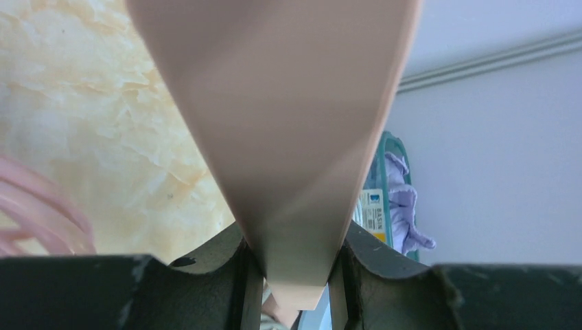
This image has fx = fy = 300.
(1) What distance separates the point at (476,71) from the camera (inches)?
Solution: 27
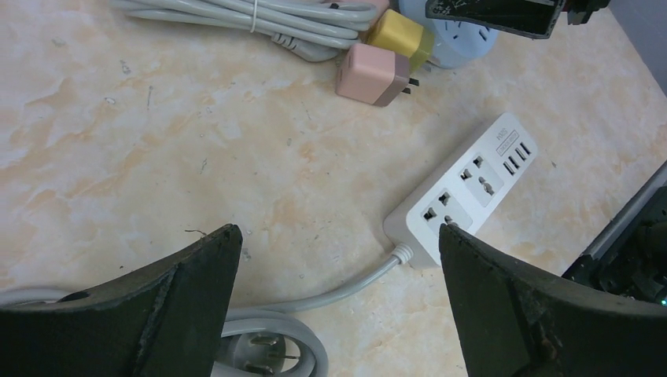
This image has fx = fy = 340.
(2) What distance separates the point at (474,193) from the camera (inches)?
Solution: 10
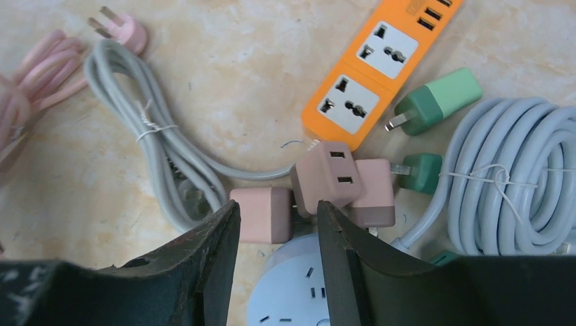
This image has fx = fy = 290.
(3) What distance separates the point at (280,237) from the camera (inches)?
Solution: 8
